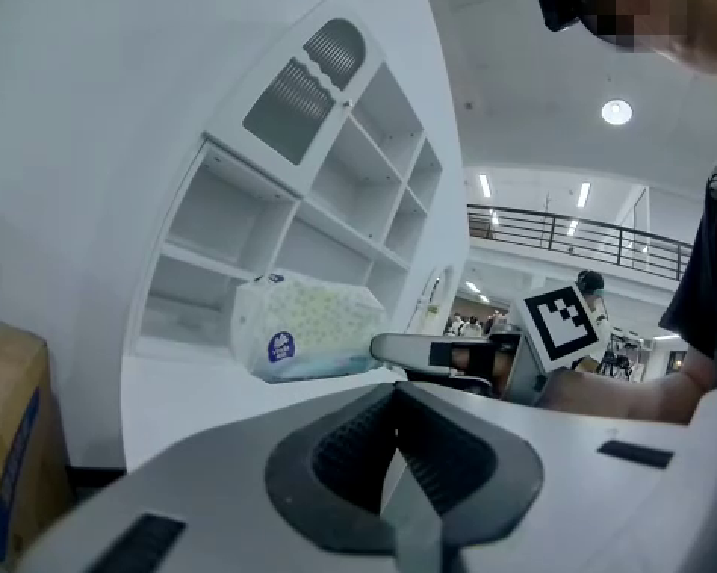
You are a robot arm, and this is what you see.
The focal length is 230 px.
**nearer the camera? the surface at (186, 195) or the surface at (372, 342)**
the surface at (372, 342)

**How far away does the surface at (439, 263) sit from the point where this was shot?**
1980 millimetres

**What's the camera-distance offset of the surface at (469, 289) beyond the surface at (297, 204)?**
4585 millimetres

